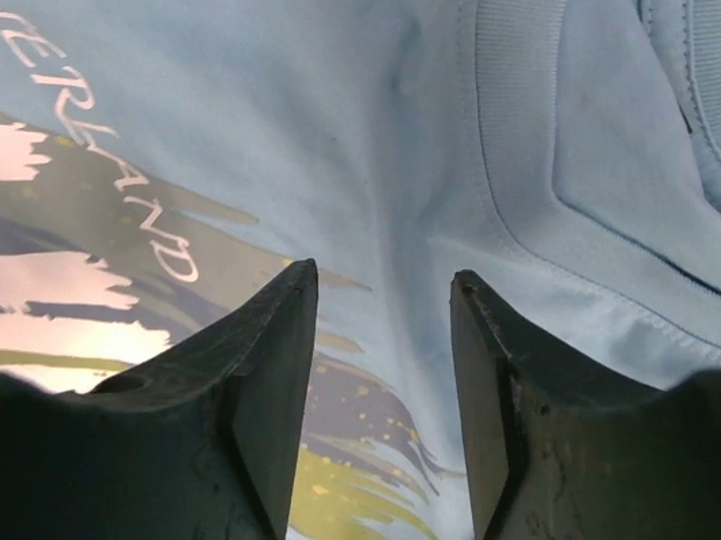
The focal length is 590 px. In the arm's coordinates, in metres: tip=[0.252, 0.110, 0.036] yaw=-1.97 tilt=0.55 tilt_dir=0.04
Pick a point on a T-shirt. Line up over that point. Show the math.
T-shirt: at (170, 87)
Spot straight below the gripper: (398, 250)
Offset right in the picture ≈ -0.064 m
Offset up in the picture ≈ 0.044 m
Picture right, in the arm's axes = (cos(yaw), sin(yaw)) = (cos(-1.97), sin(-1.97)) = (-0.389, -0.921)
Picture up, in the arm's axes = (-sin(yaw), cos(yaw)) = (0.921, -0.389)
Move = offset right × picture right + offset up × picture up = -0.064 × (-0.389, -0.921) + 0.044 × (0.921, -0.389) = (0.065, 0.042) m
New position = tip + move = (0.252, 0.110) + (0.065, 0.042) = (0.317, 0.152) m
Distance to move = √(0.065² + 0.042²) = 0.077 m
Lined up before the move (within 0.02 m)? 0.077 ≥ 0.02, so no
